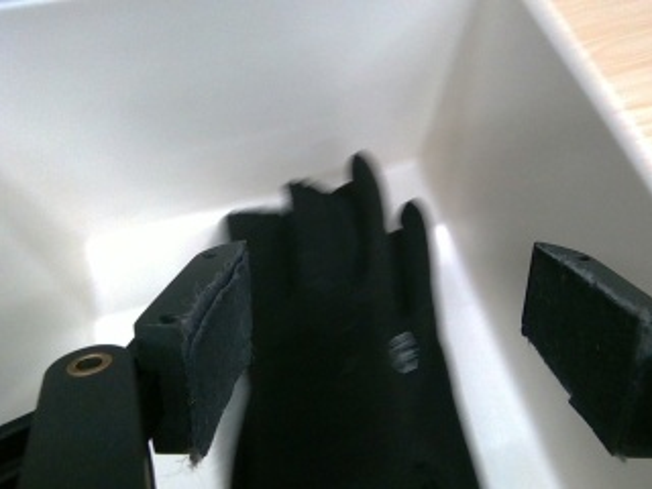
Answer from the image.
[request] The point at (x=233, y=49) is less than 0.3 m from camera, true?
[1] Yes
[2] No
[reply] [1] Yes
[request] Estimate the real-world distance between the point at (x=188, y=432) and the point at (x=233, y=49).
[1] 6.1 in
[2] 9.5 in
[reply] [1] 6.1 in
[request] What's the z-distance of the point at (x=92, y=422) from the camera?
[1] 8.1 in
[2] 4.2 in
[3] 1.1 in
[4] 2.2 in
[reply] [4] 2.2 in
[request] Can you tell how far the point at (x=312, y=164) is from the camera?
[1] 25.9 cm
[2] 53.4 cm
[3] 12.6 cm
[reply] [1] 25.9 cm
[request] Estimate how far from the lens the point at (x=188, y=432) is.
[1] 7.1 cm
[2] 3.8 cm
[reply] [1] 7.1 cm
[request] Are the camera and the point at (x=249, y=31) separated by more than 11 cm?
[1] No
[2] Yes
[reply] [2] Yes
